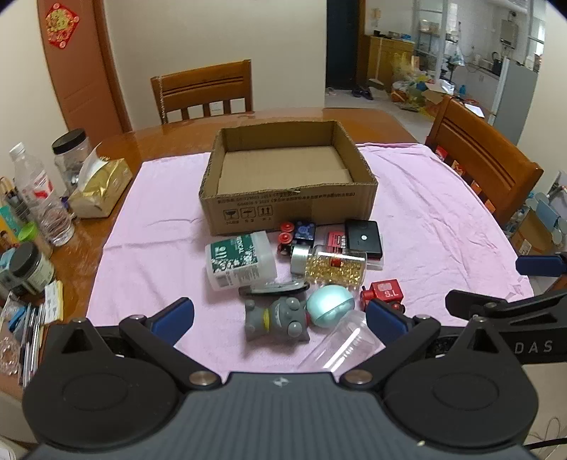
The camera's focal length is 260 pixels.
Q: how much farther is the spot at <386, 180> compared to the spot at <103, 317>
Answer in mm. Number only.
A: 187
Q: how much farther is the spot at <313, 118> compared to the spot at <81, 174>
Answer in mm. Number only.
A: 315
Q: how much farther is the spot at <215, 226> compared to the spot at <241, 377>
Answer in mm. Number only.
A: 321
Q: Tell me how far into the scene the spot at <129, 301> sits, measured from the camera. Answer in mm. Number only.
A: 318
Q: Can you measure the spot at <241, 377> to the spot at <313, 118> in mm? Number only.
A: 749
Q: How distant is the spot at <81, 174> from the spot at <103, 317> in mm? Number only.
A: 277
Q: Judging from the image, how far is the spot at <386, 180> from the spot at <215, 226> in mm? Number only.
A: 337
